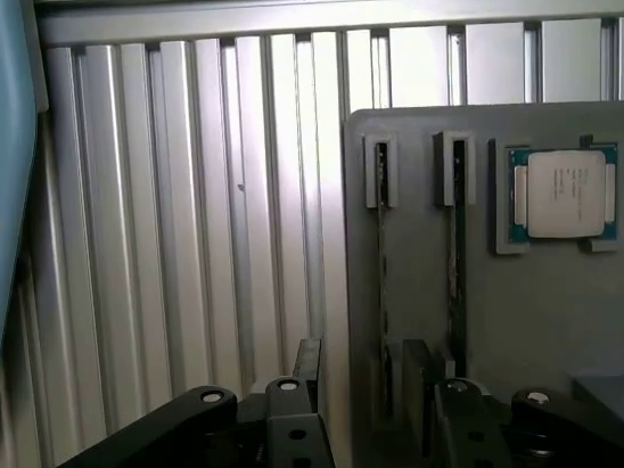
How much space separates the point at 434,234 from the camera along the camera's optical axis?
231 millimetres

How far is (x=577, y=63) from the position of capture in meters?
0.228

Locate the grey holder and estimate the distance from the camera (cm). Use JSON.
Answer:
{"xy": [534, 334], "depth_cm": 23.3}

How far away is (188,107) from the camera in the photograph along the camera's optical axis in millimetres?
248

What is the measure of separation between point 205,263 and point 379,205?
10.8 centimetres

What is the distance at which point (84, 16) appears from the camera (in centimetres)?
24.5

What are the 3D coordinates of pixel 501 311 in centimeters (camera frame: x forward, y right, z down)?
(23.3, 10.0, 4.1)

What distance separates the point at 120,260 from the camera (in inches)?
10.16

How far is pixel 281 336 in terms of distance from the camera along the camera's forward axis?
25.7cm

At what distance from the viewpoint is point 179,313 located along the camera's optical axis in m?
0.259

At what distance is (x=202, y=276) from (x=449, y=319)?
138 millimetres

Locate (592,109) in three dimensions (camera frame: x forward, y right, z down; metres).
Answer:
(0.221, 0.144, -0.064)

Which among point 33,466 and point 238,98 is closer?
point 238,98

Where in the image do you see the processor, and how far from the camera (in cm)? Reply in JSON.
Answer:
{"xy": [559, 193], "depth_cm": 21.2}

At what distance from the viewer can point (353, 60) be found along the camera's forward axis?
0.238 metres

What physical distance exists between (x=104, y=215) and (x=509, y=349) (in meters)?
0.235

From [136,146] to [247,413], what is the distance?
0.191 m

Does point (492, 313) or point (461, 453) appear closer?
point (461, 453)
